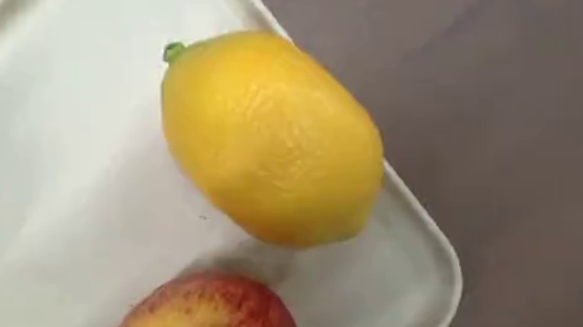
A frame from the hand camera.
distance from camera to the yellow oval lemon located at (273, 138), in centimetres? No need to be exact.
15 cm

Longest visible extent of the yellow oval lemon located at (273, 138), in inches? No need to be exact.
4 in

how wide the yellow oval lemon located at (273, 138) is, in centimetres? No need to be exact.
6 cm

